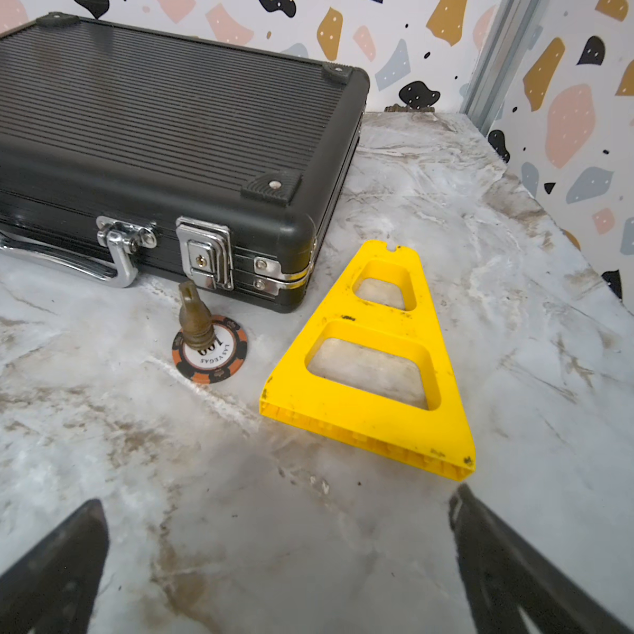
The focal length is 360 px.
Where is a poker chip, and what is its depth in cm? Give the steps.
Location: (207, 366)
Edges: (176, 367), (246, 334)
Size in the image = √((246 − 176)² + (367 − 334)²) = 77 px
Actual size ≈ 4.0 cm
Depth = focal length × actual size ÷ size in the image = 360 × 4.0 ÷ 77 = 18.7 cm
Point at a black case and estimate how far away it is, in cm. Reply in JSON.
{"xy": [94, 133], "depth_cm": 20.2}
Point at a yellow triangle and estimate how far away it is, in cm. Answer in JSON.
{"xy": [425, 439], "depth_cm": 15.4}
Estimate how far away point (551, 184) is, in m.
0.341
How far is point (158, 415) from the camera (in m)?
0.170
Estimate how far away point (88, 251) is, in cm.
21.9
